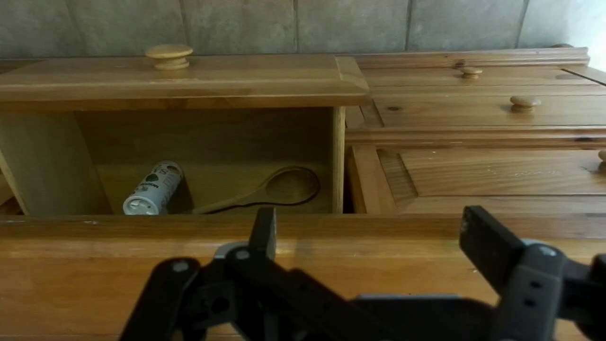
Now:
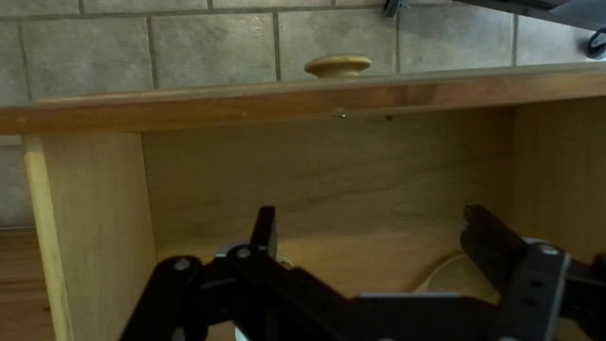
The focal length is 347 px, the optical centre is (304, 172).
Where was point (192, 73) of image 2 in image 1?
out of view
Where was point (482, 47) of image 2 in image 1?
out of view
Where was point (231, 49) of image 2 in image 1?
out of view
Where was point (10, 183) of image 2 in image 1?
out of view
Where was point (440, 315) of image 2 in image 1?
on the gripper
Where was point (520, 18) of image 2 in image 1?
out of view
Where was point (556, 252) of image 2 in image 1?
on the gripper
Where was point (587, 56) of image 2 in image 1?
out of view
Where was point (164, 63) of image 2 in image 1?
out of view
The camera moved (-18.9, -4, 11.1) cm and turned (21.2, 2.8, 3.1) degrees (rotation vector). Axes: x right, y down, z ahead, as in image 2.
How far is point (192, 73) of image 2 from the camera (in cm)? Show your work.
Match in image 1: out of view, so can't triangulate
Depth ~ 88.0 cm
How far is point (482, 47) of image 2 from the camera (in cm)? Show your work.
Match in image 1: out of view, so can't triangulate
Depth ~ 90.9 cm
